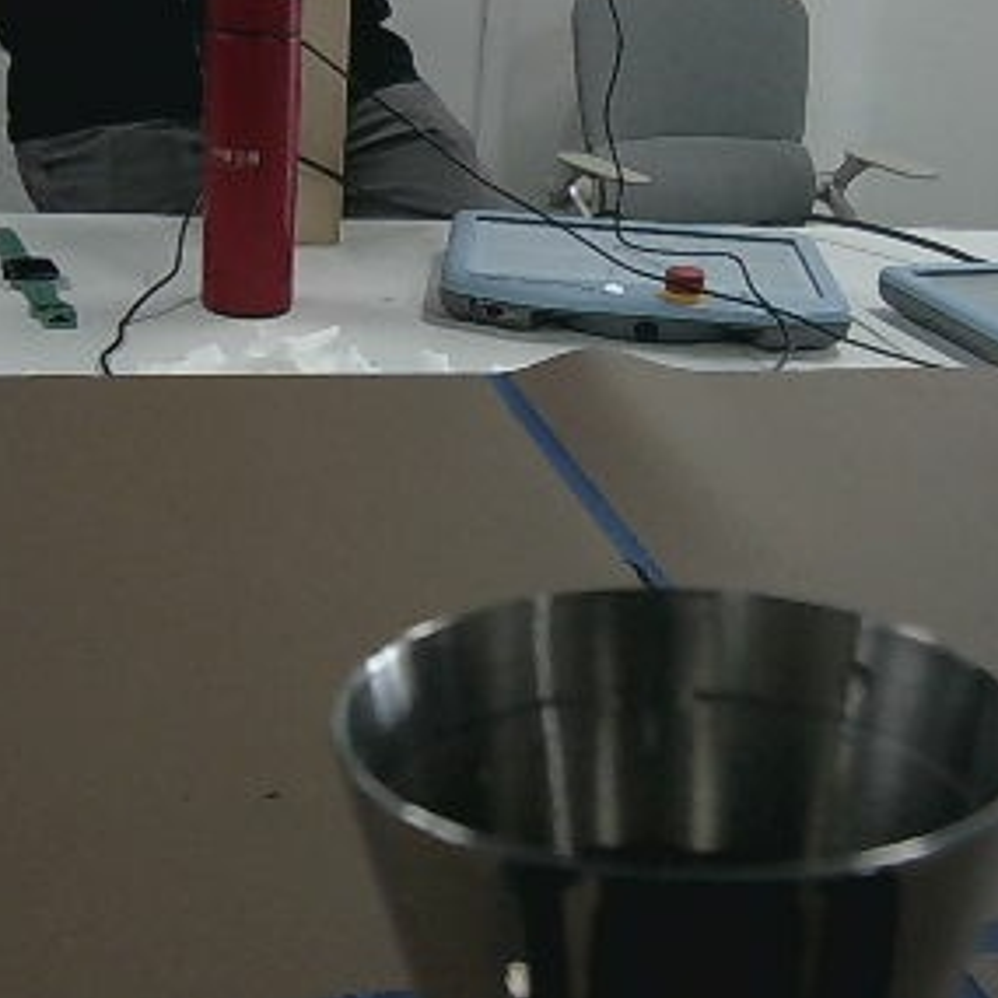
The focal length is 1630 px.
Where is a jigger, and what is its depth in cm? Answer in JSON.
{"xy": [691, 873], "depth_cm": 16.5}
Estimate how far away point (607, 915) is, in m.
0.167
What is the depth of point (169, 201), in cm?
155.1
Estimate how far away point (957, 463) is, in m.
0.685
